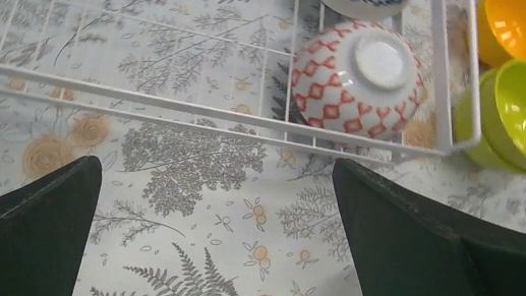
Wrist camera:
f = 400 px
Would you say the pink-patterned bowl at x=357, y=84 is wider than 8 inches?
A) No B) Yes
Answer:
A
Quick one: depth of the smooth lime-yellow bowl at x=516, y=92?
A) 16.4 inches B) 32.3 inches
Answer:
A
